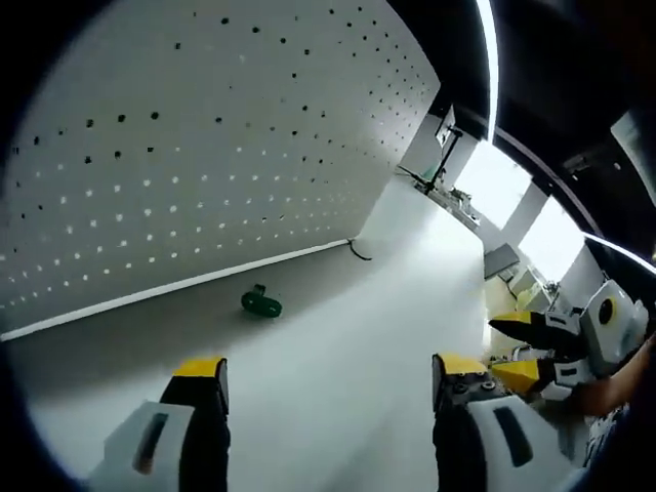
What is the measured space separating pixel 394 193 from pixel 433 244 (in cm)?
46.3

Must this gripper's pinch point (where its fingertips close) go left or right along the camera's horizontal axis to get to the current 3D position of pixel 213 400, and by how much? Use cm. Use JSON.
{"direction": "left", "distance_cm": 4.1}

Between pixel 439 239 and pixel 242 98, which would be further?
pixel 439 239

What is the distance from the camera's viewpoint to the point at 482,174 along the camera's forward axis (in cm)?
411.7

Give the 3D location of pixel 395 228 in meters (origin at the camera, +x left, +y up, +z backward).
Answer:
(-0.197, 0.084, -0.626)

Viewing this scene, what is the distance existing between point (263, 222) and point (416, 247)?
47.3 cm

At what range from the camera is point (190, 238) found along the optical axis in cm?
17.5

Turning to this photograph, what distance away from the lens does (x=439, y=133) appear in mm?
1475

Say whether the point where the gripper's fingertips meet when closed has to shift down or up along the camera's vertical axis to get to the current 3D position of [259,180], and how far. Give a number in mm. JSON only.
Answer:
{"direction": "up", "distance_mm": 123}

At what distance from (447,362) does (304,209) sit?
0.234 m

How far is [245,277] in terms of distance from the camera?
256 mm

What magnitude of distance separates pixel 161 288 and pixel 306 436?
8.10 inches

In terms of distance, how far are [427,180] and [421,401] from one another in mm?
2031

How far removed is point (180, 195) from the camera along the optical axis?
0.464 ft

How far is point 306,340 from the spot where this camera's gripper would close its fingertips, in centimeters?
11.1

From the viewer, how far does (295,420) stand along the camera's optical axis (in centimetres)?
14.9

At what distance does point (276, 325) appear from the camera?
0.224 metres

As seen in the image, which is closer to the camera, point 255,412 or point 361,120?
point 255,412

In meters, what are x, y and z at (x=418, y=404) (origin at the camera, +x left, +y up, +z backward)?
(-0.109, -0.181, -0.203)

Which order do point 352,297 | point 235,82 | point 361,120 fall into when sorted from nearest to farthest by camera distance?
point 235,82 < point 361,120 < point 352,297

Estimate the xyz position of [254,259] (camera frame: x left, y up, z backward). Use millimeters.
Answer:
(96, -5, -268)

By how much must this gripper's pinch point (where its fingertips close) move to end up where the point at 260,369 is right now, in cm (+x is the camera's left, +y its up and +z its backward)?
(6.2, -5.6, -5.3)

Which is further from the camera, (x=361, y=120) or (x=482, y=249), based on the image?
(x=482, y=249)

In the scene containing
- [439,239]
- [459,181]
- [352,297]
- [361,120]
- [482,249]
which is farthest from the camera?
[459,181]

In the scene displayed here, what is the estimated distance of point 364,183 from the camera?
0.326 meters

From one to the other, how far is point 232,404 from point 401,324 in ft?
0.843

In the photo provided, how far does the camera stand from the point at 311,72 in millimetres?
137
